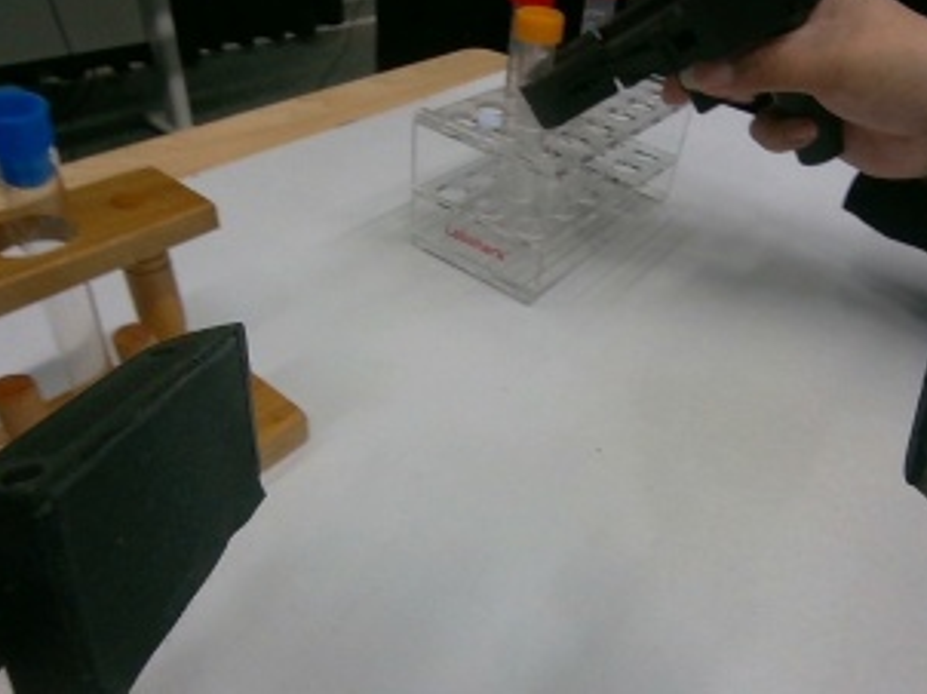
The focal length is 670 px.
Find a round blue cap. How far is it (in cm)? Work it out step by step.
Location: (4, 112)
Edges: (1, 86), (21, 185)
Size in the image = sqrt((21 - 1)**2 + (185 - 86)**2) = 101 px
Physical size ~ 2.4 cm
Distance from the camera = focal length * physical size / size in the image = 670 * 2.4 / 101 = 15.9 cm
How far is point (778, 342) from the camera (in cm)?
32.8
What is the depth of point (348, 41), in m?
2.527
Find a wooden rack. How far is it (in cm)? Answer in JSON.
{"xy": [133, 213], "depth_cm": 19.6}
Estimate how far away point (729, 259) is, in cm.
38.4
